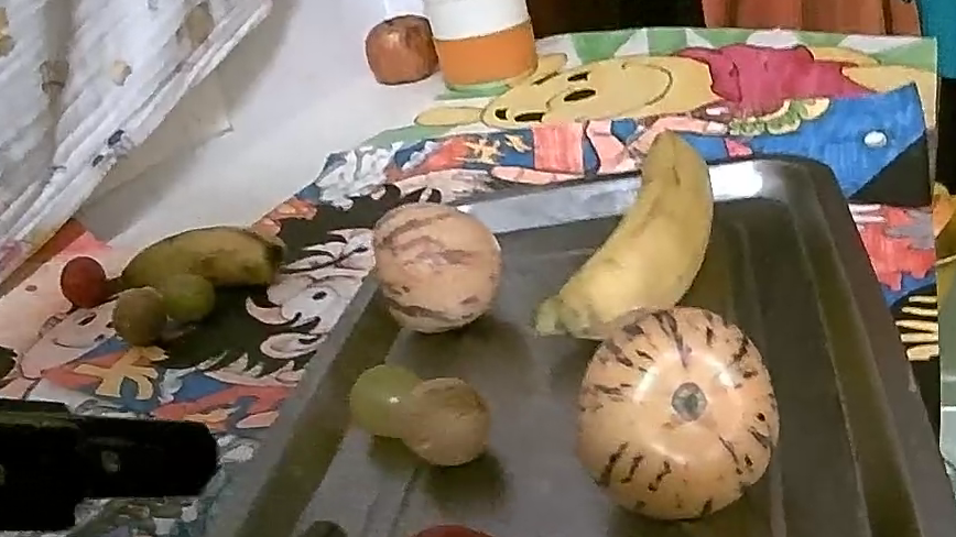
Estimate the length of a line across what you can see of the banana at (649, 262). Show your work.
True span ≈ 3.5 cm
Edges: (610, 235), (688, 289)
Span in the image = √((688 - 610)² + (289 - 235)²) = 95 px
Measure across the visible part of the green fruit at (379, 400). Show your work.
True span ≈ 2.4 cm
Edges: (368, 431), (393, 364)
Span in the image = √((393 - 368)² + (431 - 364)²) = 72 px
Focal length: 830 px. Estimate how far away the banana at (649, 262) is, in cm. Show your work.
Distance = focal length × true span / span in the image = 830 × 3.5 / 95 = 30.6 cm
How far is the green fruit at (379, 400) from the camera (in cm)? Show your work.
Distance = focal length × true span / span in the image = 830 × 2.4 / 72 = 27.7 cm
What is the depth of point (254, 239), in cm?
38.8
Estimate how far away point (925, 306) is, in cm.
26.9
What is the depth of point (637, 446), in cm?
19.2
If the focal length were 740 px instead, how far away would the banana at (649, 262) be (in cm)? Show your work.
Distance = focal length × true span / span in the image = 740 × 3.5 / 95 = 27.3 cm
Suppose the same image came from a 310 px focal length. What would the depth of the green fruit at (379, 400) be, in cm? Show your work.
Distance = focal length × true span / span in the image = 310 × 2.4 / 72 = 10.3 cm
